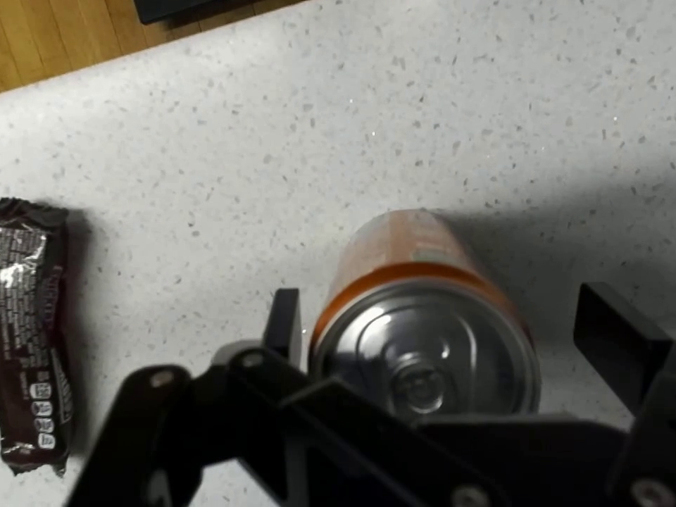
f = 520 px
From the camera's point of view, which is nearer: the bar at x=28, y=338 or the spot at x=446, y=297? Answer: The spot at x=446, y=297.
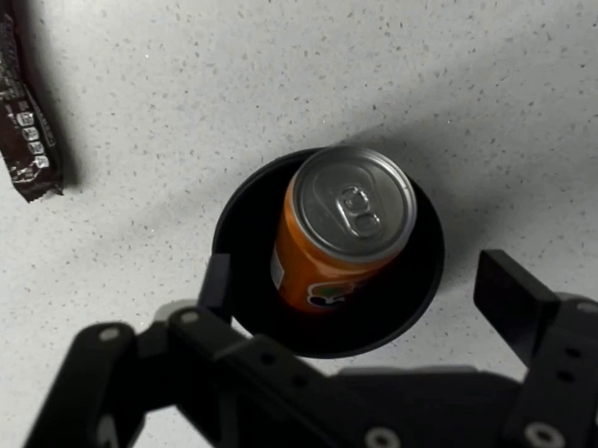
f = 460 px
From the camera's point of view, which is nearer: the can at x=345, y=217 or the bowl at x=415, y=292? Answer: The can.
